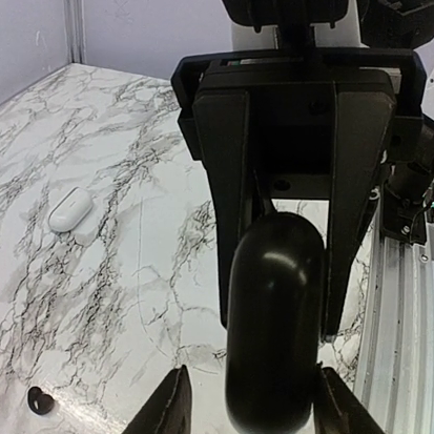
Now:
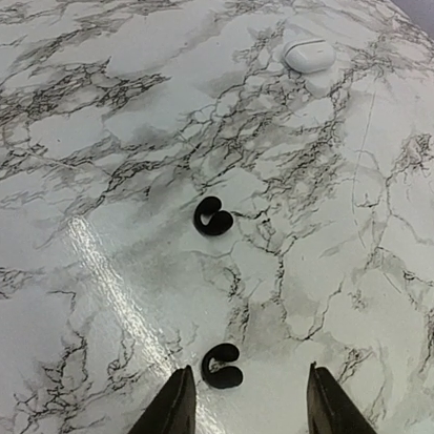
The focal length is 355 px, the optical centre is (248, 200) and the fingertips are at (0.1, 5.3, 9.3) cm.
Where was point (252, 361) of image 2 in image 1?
out of view
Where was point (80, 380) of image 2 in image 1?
out of view
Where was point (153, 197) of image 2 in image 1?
[2, 405]
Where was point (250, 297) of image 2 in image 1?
out of view
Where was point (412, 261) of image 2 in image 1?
[219, 338]
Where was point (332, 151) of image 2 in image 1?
[112, 289]
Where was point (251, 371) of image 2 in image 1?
out of view
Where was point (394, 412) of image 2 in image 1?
out of view
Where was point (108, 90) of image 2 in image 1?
out of view
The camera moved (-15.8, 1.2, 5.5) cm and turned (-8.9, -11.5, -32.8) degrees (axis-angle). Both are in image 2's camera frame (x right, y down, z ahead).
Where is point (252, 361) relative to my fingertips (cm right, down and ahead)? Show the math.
Same point in image 1: out of view, so can't triangulate
Depth by eye ~ 20.0 cm
Right of the camera ~ 0.3 cm
Down from the camera ~ 9.7 cm
From the fingertips = (right, down, depth) - fingertips = (0.3, 9.7, 20.0) - (0.1, 5.3, 9.3) = (0.2, 4.4, 10.7) cm
Would closing now pinch that exact spot? no
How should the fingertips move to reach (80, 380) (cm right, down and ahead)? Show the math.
Same point in image 1: out of view, so can't triangulate
Depth by eye ~ 16.2 cm
Right of the camera ~ -9.2 cm
Down from the camera ~ 9.8 cm
From the fingertips = (right, down, depth) - fingertips = (-9.2, 9.8, 16.2) - (0.1, 5.3, 9.3) = (-9.3, 4.5, 6.9) cm
Would closing now pinch that exact spot? no
